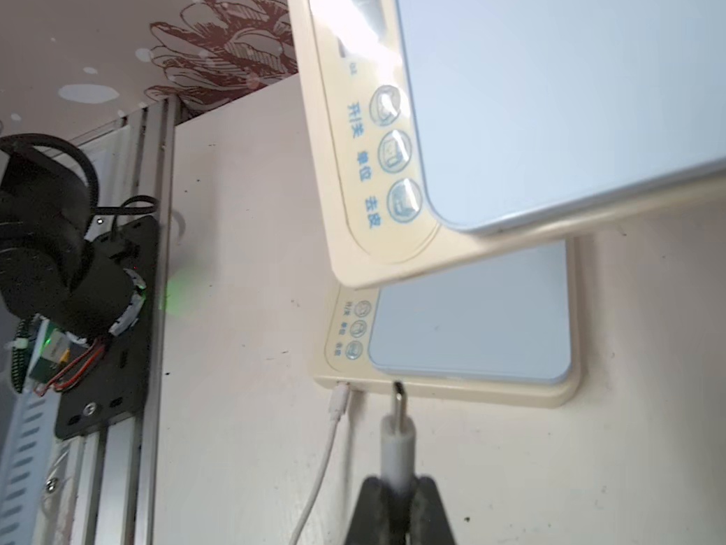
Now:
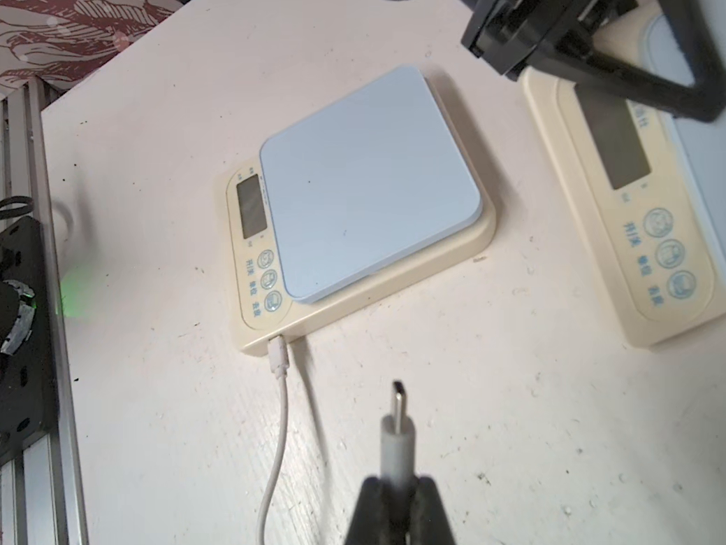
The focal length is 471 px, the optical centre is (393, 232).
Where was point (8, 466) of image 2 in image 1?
[93, 436]
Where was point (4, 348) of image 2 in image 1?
[112, 329]
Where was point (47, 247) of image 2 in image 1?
[161, 247]
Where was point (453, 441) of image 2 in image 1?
[512, 530]
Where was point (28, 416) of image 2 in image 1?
[122, 396]
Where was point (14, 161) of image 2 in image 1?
[145, 164]
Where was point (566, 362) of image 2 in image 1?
[633, 483]
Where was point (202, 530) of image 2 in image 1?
out of view
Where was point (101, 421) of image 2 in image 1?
[183, 418]
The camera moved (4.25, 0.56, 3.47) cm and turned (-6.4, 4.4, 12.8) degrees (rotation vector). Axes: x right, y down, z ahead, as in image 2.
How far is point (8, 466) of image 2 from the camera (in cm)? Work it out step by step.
Match in image 1: (93, 436)
Lens distortion: small, but non-square pixels can throw off triangulation
Estimated depth ≈ 32.6 cm
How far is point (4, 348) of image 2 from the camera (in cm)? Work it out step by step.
Match in image 1: (112, 329)
Lens distortion: small
Without the rotation = (112, 329) rotated by (6.4, -4.4, -12.8) degrees = (92, 344)
Disparity in x = 92 - 4 = 88 px
Pixels from centre = 92 - 393 = -301 px
Depth = (focal length × move right - pixels from centre × move ahead) / disparity = (471 × 4.25 - (-301) × 3.47) / 88 = (2001.75 - (-1044.47)) / 88 = 3046.22 / 88 = 34.6 cm
